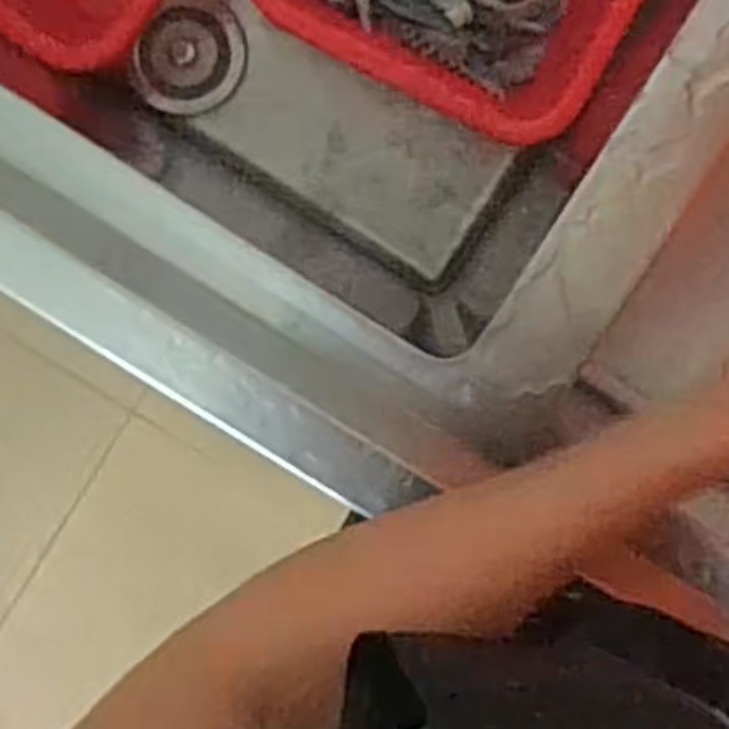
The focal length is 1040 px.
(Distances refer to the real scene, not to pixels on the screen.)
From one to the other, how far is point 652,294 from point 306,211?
29.1cm

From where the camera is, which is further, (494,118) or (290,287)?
(494,118)

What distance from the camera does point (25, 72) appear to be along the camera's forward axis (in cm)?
63.2

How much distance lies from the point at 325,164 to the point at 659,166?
31.2cm

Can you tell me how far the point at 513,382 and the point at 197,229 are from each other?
16.9 cm

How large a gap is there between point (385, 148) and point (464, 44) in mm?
91

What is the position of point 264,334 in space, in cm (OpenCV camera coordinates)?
(-4.6, -1.6, 49.7)

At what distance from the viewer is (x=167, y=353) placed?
49.0 cm

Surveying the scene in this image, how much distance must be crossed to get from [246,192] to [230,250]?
27.6 cm

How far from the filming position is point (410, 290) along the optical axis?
758 mm

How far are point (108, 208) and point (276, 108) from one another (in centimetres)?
27.7

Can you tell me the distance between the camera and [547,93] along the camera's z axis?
2.201 ft

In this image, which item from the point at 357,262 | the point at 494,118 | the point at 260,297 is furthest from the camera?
the point at 357,262

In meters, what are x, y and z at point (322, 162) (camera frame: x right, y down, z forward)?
(-0.029, -0.148, 0.743)

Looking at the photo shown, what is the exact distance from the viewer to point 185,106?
73.0cm

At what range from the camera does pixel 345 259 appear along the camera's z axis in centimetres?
76.2

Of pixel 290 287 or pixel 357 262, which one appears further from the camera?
pixel 357 262

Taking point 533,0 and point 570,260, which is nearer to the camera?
point 570,260

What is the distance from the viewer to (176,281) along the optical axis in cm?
48.7

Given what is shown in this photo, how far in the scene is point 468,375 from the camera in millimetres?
509

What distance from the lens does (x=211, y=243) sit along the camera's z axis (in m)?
0.494

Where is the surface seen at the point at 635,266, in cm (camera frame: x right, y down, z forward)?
(13.3, -5.0, 50.2)

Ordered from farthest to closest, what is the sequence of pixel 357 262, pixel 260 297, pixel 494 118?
pixel 357 262 > pixel 494 118 > pixel 260 297
